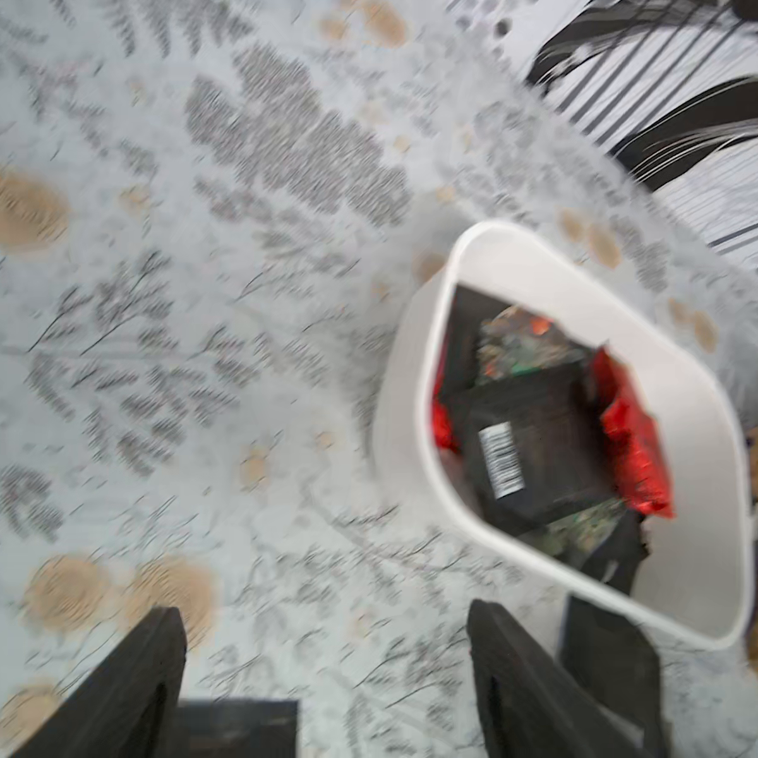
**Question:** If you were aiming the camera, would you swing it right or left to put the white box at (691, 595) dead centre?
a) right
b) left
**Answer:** a)

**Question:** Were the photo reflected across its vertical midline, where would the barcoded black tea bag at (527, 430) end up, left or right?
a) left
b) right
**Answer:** a)

